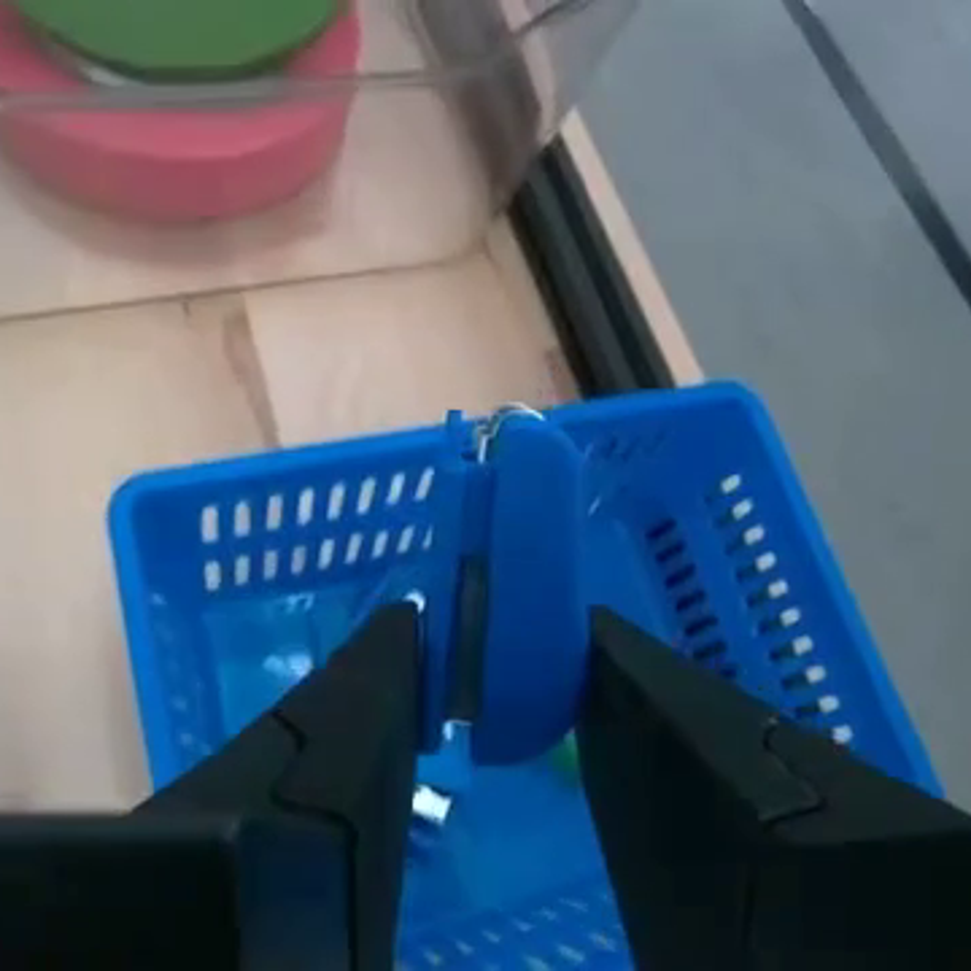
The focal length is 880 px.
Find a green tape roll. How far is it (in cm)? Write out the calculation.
Pixel: (157, 39)
Edge pixels: (57, 40), (314, 40)
Span in the image = 314 - 57 = 257 px
Actual span ≈ 6.9 cm
Depth = focal length · actual span / span in the image = 880 · 6.9 / 257 = 23.6 cm
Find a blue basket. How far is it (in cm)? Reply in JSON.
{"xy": [265, 540], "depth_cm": 20.0}
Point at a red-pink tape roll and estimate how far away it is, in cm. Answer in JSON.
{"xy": [192, 179], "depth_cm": 21.9}
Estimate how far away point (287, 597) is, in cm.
22.1
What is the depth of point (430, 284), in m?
0.277
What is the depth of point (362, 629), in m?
0.095
